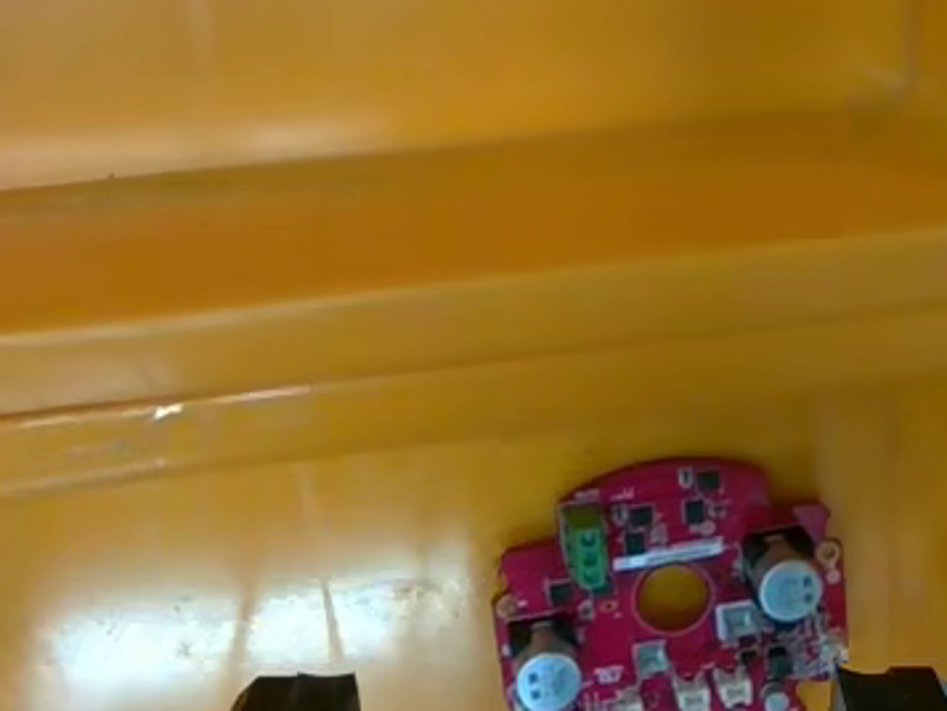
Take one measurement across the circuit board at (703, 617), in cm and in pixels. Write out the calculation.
Physical size ≈ 9.1 cm
Edge pixels: (497, 643), (844, 600)
Size in pixels = √((844 - 497)² + (643 - 600)²) = 350 px
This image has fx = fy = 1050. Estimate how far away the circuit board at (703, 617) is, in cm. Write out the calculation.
Distance from the camera = focal length · physical size / size in pixels = 1050 · 9.1 / 350 = 27.3 cm
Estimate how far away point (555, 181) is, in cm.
20.9
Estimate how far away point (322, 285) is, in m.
0.171
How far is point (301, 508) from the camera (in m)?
0.253
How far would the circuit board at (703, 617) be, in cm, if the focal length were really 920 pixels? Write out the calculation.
Distance from the camera = focal length · physical size / size in pixels = 920 · 9.1 / 350 = 23.9 cm
